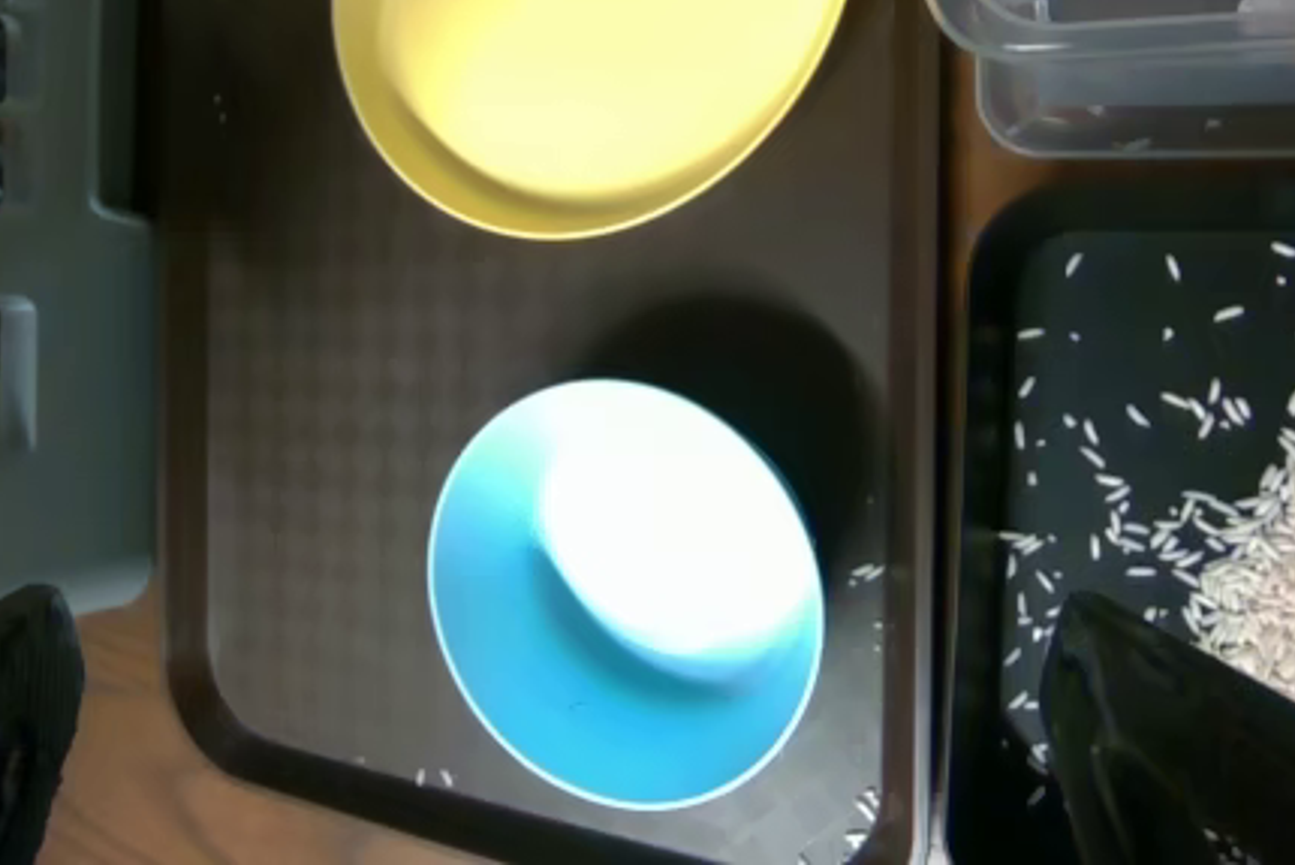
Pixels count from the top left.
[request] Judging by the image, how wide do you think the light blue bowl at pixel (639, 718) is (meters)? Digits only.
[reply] 0.114
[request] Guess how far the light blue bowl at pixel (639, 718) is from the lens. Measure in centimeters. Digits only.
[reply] 30.4
